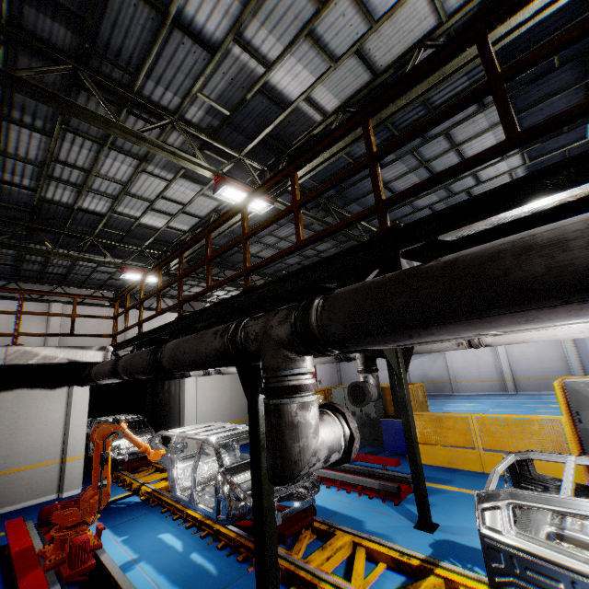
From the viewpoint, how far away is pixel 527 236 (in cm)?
147

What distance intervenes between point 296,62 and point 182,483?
9.91m

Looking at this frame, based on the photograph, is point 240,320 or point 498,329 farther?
point 240,320

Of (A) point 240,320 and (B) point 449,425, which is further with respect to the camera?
(B) point 449,425

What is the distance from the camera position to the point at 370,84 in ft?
21.4

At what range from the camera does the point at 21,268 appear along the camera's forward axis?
1453 centimetres

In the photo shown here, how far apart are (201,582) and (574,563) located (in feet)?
16.5

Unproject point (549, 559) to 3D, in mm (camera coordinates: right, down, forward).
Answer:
(2085, 2160, 2404)

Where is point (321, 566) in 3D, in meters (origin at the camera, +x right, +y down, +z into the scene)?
(0.41, 4.13, 4.47)

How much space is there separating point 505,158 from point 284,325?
10860 millimetres

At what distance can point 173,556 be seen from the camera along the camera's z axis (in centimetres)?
545

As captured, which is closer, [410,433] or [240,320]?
[240,320]

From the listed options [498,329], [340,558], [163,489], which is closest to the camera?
[498,329]

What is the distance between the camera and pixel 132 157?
26.4 ft

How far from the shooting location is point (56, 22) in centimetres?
501

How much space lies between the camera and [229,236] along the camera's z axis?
13.3 m

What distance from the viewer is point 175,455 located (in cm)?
707

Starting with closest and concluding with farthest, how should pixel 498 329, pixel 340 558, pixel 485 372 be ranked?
1. pixel 498 329
2. pixel 340 558
3. pixel 485 372

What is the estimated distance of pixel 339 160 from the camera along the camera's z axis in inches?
354

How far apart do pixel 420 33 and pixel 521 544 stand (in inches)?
310

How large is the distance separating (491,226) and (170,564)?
716 cm

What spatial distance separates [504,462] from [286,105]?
786 cm

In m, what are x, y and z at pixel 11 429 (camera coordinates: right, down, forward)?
(-8.35, 3.98, 8.69)
